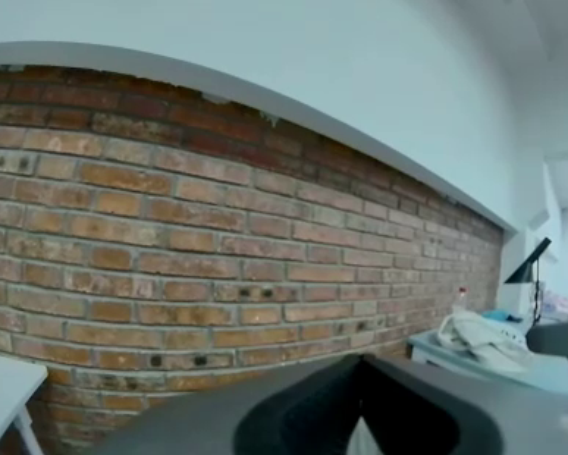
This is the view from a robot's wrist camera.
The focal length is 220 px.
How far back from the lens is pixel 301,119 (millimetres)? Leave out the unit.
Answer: 563
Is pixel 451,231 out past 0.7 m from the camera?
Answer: yes
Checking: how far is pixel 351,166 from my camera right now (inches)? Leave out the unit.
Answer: 27.5
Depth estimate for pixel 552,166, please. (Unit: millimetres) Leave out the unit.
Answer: 1002
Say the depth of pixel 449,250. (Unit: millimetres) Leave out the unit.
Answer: 908
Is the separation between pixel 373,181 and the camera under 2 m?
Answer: yes
